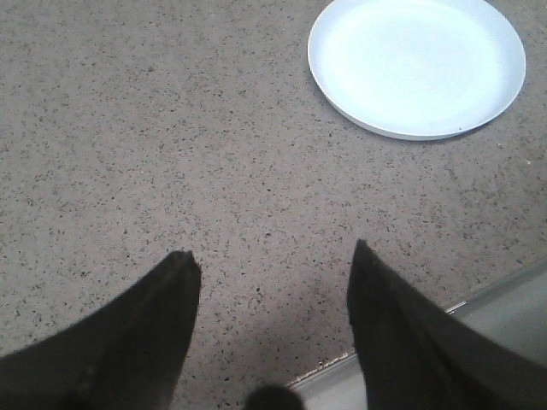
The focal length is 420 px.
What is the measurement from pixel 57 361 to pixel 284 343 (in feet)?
0.746

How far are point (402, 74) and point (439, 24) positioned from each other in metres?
0.074

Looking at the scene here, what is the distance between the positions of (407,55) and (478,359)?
0.360 meters

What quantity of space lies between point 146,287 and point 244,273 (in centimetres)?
21.0

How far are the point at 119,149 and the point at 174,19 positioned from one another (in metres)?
0.159

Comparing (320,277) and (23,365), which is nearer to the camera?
(23,365)

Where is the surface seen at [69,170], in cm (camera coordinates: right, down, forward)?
(-16.9, -1.3, 34.9)

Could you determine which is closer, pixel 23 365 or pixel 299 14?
pixel 23 365

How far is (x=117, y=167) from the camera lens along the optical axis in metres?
0.348

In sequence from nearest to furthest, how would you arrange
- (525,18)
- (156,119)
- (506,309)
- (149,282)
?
(149,282), (506,309), (156,119), (525,18)

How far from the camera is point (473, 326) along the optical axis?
0.900ft

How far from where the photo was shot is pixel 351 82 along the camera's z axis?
37.4cm

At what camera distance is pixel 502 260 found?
296 mm

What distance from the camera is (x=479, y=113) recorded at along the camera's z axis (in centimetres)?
34.7

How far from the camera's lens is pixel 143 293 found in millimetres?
91

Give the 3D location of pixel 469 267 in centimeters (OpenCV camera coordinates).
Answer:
(13.7, 5.7, 29.5)

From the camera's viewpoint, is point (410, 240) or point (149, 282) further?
point (410, 240)

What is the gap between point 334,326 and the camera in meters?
0.281

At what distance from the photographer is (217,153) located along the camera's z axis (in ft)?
1.148

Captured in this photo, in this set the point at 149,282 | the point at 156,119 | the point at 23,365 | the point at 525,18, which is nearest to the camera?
the point at 23,365

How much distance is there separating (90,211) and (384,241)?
0.744 ft

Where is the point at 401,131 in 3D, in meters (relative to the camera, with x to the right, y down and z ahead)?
(0.102, -0.044, 0.339)

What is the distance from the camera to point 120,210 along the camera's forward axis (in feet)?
1.081
